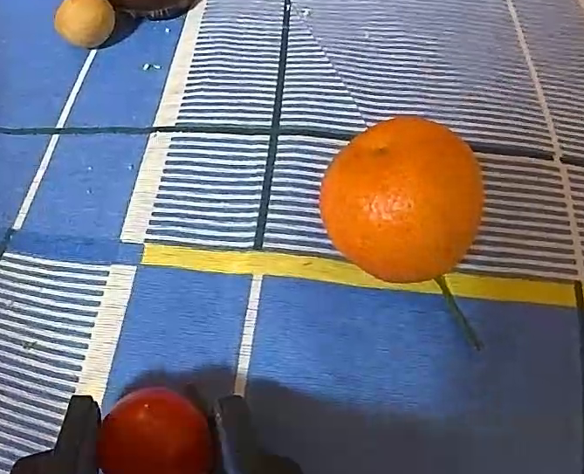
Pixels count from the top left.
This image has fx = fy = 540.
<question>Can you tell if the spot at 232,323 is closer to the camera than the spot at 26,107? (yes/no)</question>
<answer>Yes</answer>
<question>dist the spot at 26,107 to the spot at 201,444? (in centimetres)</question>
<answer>Approx. 14.6 centimeters</answer>
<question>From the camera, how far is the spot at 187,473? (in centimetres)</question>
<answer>Approx. 10.7 centimeters</answer>
